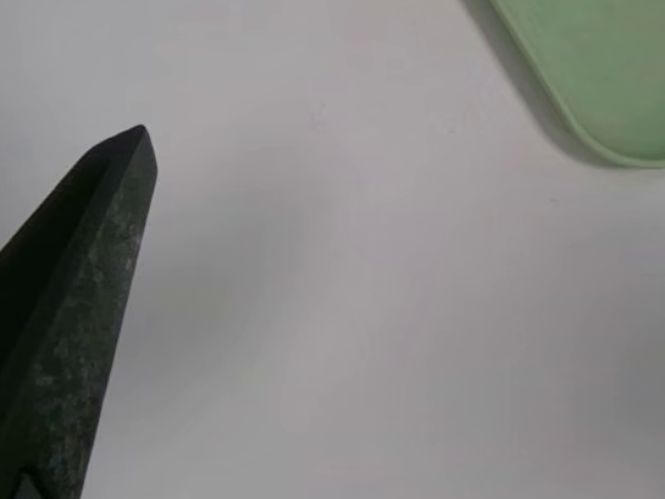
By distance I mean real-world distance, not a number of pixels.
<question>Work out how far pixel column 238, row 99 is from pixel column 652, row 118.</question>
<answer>6.0 inches</answer>
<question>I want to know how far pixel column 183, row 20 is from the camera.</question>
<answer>11.6 inches</answer>
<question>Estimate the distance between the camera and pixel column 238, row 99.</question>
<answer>11.6 inches</answer>
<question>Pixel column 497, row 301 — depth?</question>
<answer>11.3 inches</answer>
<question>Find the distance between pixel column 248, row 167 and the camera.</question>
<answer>11.6 inches</answer>
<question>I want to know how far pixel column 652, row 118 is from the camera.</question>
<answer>10.8 inches</answer>
